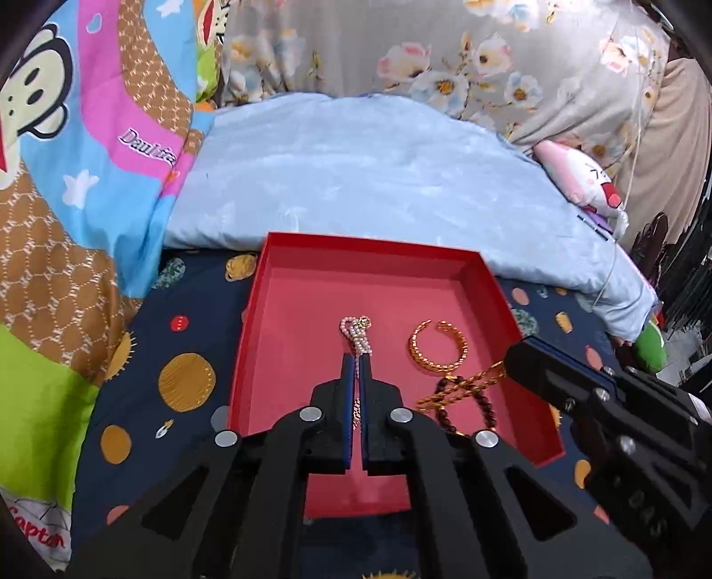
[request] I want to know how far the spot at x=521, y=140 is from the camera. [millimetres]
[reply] 855
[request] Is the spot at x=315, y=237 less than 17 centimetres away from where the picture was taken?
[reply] no
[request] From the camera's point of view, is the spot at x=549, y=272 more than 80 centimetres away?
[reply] no
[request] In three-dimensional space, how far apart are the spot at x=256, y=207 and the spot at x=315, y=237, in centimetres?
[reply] 9.9
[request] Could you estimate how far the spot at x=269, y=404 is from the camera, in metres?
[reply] 0.194
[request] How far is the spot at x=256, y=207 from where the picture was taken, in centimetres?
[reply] 30.7
